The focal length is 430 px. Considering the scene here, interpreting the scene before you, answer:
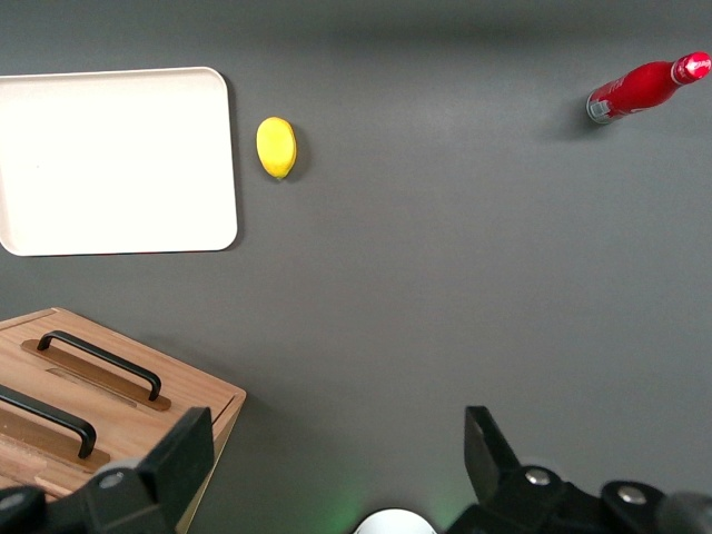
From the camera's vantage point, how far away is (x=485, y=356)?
0.68 meters

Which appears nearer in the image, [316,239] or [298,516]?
[316,239]

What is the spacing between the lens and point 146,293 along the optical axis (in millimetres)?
677

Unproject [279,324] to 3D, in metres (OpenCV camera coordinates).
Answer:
(-0.129, 0.090, 0.681)

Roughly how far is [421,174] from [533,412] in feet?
1.39

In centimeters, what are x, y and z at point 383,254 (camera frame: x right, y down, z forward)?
(3.4, -2.1, 66.3)

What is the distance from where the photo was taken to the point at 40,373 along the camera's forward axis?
521mm

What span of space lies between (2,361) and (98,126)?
35.5 centimetres

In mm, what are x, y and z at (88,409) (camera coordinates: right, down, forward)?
(-322, 168, 501)

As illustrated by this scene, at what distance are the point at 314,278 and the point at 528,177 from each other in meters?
0.36

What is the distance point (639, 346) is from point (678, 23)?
48.1 cm

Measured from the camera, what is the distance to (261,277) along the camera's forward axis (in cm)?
67.1

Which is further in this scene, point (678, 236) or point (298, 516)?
point (298, 516)

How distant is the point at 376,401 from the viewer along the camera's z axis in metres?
0.69

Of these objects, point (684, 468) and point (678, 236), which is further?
point (684, 468)

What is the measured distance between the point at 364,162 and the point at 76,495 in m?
0.59

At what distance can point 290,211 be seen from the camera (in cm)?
65.7

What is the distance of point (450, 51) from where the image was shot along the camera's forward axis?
2.039 ft

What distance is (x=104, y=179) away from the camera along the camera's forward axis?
65.5cm

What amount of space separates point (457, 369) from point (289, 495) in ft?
1.17

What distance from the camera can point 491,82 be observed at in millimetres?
626
